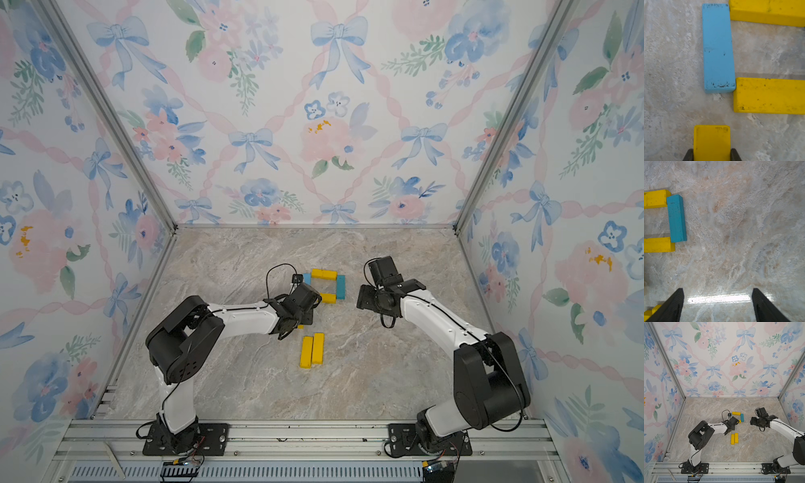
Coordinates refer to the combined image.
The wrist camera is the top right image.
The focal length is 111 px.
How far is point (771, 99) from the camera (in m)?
0.098
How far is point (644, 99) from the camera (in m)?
0.109
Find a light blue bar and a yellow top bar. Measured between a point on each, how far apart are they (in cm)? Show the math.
Light blue bar: pixel (718, 48), depth ~ 10.7 cm
Yellow top bar: pixel (771, 6), depth ~ 11.7 cm
Offset across the image ~ 7.2 cm
Depth offset = 11.7 - 10.7 = 1.0 cm
Total distance = sqrt(offset across the image**2 + depth offset**2) = sqrt(7.2**2 + 1.0**2) = 7.3 cm
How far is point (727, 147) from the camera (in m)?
0.088
